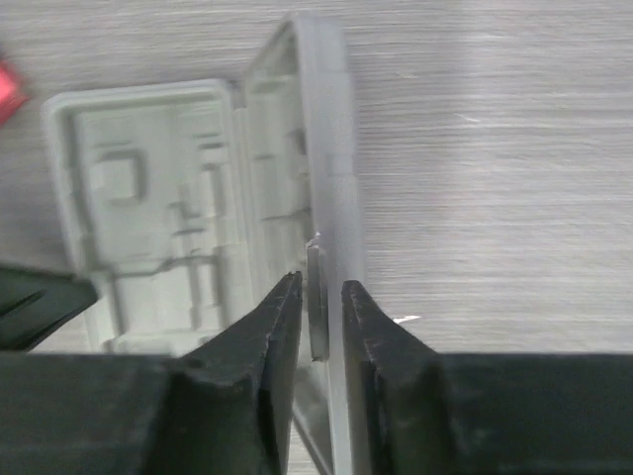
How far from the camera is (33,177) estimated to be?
0.305 metres

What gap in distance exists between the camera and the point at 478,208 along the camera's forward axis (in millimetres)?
287

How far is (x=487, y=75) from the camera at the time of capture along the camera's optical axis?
0.892 ft

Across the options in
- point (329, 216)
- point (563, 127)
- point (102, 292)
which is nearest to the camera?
point (329, 216)

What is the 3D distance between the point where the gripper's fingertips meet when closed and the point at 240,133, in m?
0.165

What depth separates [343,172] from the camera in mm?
144

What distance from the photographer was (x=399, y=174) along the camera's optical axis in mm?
287

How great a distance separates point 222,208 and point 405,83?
0.146m

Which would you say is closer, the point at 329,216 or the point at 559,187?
the point at 329,216

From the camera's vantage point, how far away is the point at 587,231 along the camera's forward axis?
0.933ft

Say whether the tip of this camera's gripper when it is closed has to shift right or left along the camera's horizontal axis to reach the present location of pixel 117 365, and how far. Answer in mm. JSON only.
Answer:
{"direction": "left", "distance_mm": 17}

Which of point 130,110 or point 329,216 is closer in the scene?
point 329,216

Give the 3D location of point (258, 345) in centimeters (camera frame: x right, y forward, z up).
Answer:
(-1.2, 8.6, -2.2)

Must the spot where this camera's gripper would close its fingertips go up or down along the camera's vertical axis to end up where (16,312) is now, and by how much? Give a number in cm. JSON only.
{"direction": "down", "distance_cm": 2.5}

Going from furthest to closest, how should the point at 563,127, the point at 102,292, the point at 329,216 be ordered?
1. the point at 102,292
2. the point at 563,127
3. the point at 329,216

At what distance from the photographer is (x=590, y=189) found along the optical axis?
0.917 ft

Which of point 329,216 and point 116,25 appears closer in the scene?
point 329,216

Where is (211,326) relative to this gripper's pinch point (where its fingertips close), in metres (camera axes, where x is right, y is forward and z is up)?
(-0.074, 0.150, -0.044)

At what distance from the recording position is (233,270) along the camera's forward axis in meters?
0.294

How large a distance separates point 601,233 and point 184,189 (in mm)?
284

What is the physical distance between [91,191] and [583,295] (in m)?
0.346

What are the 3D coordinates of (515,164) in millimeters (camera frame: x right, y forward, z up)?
(133, 280, 48)

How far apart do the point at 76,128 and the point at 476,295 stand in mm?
295

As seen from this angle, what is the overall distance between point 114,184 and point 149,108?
0.056 metres

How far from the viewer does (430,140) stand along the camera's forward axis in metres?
0.281

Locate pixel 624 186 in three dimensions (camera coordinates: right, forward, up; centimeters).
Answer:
(20.6, 27.8, 3.4)

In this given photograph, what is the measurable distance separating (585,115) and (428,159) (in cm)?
10.4
